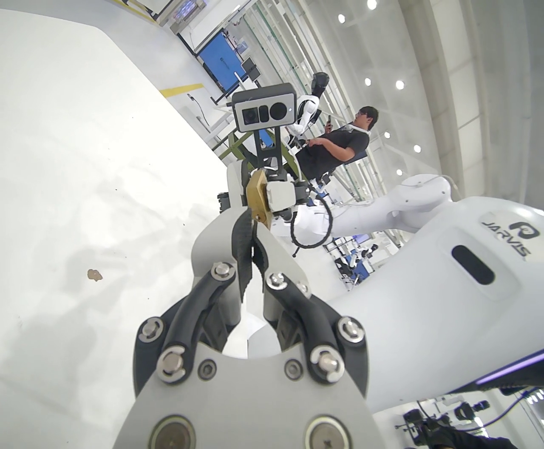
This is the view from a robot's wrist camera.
point (127,61) z distance from camera (meters): 0.49
straight-line distance the small brown stain at (94,274) to point (127,61) (meters): 0.58
point (452,155) or point (103,238) nearer camera: point (103,238)
viewer distance to the small brown stain at (94,274) (meters): 0.19
farther from viewpoint point (387,406) vs point (359,180): point (359,180)
measured depth of point (335,250) (meters): 5.77
